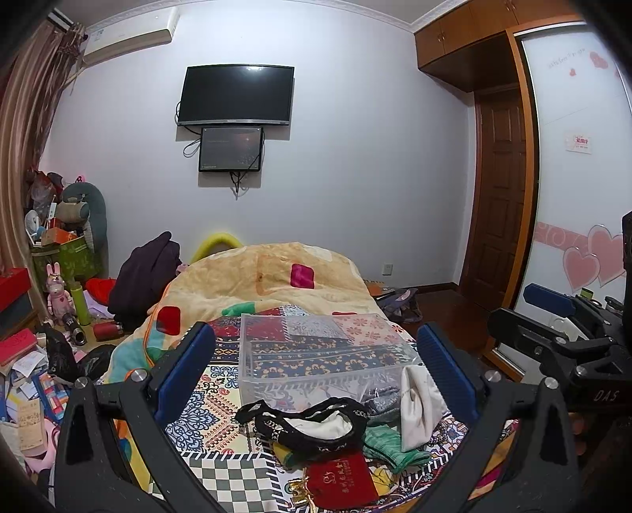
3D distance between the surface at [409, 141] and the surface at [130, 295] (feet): 7
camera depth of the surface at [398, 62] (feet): 5
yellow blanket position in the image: [277, 272]
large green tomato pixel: not visible
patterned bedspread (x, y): [221, 399]
